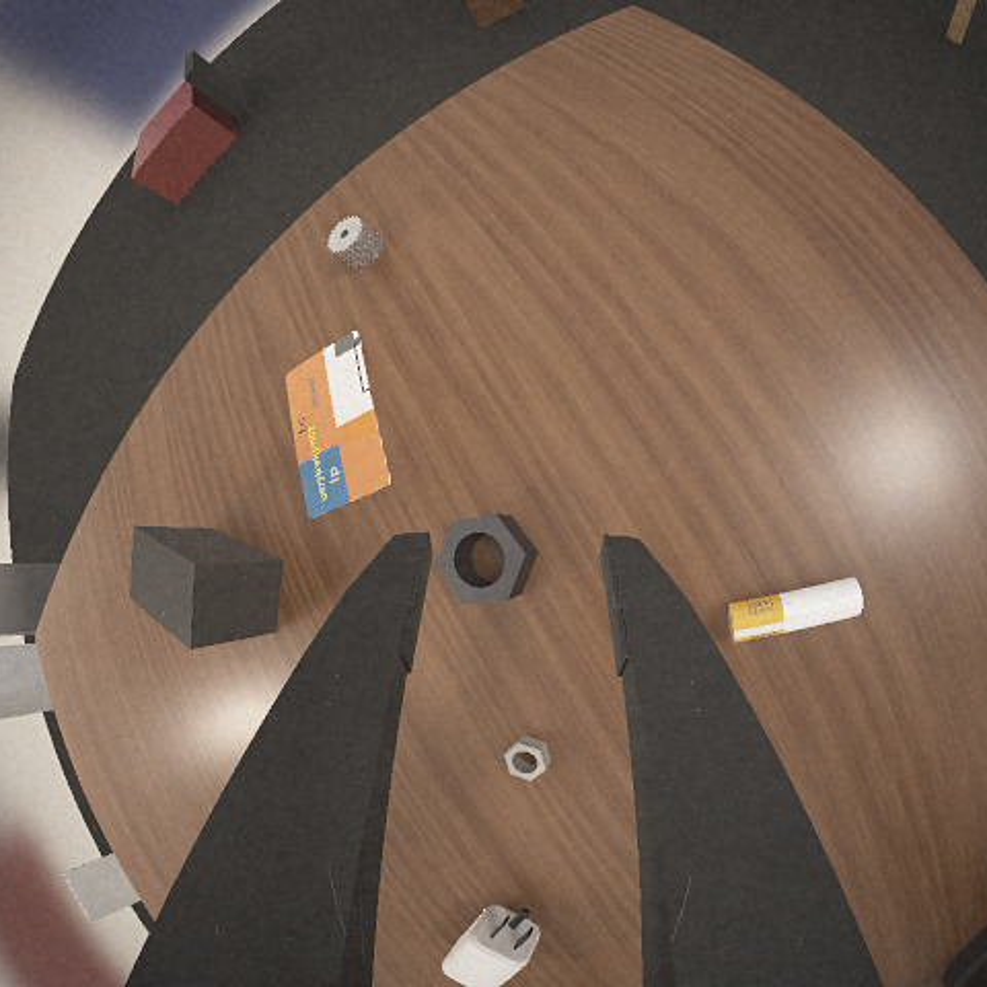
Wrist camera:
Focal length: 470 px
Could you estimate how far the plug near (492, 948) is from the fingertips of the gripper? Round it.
roughly 21 centimeters

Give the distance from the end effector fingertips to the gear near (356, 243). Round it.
I estimate 20 centimeters.

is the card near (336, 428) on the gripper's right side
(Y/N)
N.

